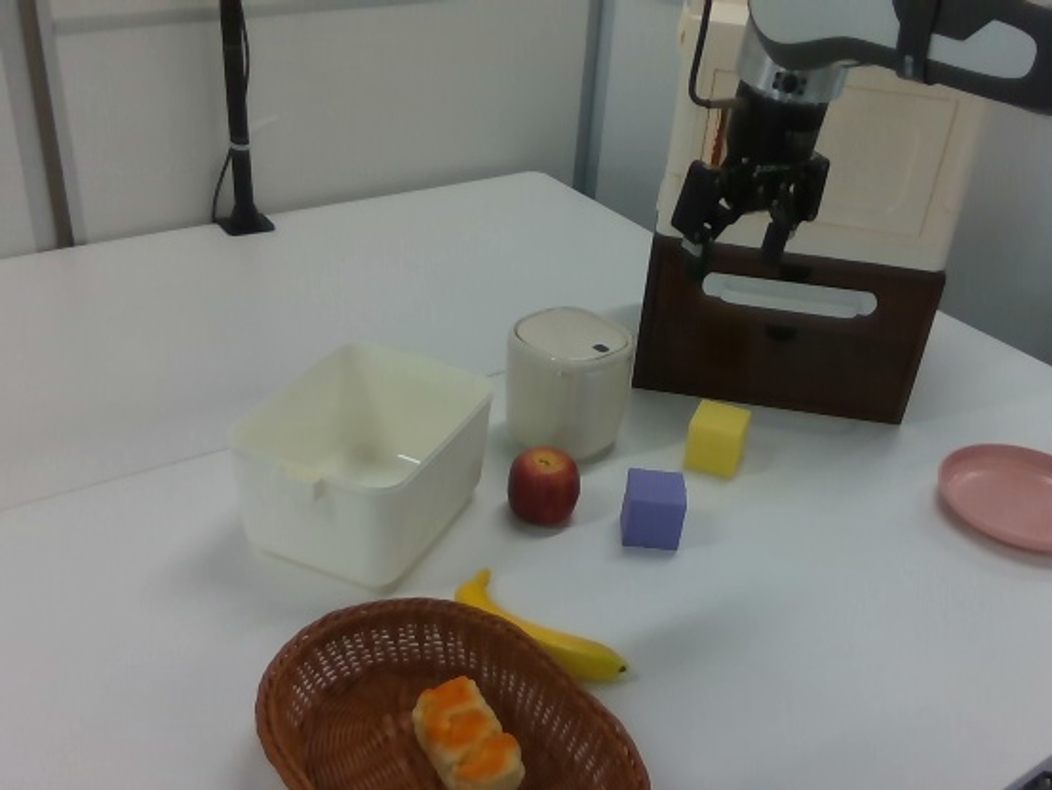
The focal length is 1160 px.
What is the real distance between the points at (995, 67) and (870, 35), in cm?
8.6
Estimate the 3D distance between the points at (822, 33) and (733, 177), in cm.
21.5
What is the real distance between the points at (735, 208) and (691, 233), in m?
0.043
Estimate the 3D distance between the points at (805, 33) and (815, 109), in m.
0.185
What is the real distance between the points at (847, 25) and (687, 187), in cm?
24.3
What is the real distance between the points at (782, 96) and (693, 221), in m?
0.119
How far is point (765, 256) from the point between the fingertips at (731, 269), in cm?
4.4
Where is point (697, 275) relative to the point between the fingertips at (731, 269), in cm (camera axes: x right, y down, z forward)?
-3.5, 1.1, -3.5
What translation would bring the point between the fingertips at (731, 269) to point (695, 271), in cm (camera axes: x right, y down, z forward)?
-3.6, 0.8, -3.6
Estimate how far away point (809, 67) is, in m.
0.775
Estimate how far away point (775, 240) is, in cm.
104.1
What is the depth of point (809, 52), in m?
0.756
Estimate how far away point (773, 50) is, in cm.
77.9
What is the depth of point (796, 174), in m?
0.988
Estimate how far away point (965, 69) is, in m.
0.682
